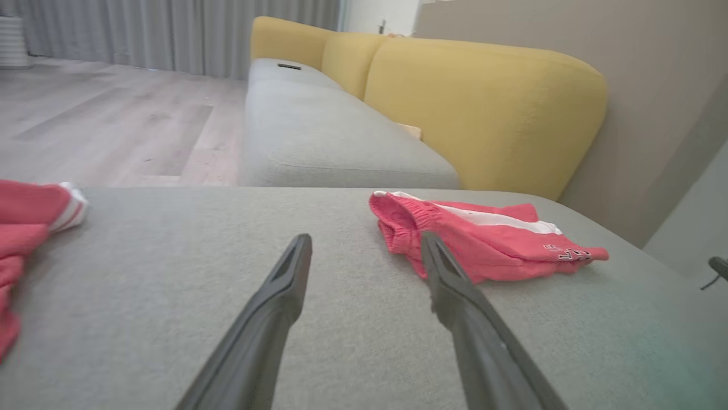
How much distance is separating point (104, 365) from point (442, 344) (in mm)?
235

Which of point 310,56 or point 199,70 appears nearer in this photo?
point 310,56

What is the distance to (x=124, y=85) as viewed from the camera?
2.140 metres

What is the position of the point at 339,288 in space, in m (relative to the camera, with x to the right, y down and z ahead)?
(-0.023, 0.065, 0.252)

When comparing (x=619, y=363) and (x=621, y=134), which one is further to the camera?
(x=621, y=134)

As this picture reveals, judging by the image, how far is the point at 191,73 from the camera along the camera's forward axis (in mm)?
3000

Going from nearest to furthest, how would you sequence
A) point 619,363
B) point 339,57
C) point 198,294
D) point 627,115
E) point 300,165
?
point 198,294
point 619,363
point 300,165
point 627,115
point 339,57

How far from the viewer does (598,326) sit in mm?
287

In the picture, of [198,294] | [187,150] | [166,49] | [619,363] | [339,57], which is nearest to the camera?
[198,294]

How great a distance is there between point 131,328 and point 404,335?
0.652ft

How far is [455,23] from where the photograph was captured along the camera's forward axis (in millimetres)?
1360

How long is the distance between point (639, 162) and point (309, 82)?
1.403m

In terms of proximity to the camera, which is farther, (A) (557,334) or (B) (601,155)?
(B) (601,155)

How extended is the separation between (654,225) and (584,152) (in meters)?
0.323

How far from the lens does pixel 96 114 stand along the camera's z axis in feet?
4.912

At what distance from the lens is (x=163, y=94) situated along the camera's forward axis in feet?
6.822

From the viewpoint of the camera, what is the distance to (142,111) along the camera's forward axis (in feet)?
5.501

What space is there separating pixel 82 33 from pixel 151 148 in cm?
264.8

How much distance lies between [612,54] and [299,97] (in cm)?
98.7

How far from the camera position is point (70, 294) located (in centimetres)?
19.6

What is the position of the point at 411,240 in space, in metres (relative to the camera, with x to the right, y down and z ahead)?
(0.048, 0.023, 0.281)

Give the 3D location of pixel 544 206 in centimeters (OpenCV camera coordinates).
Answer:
(38.4, -2.4, 58.4)

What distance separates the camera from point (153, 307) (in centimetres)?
20.3
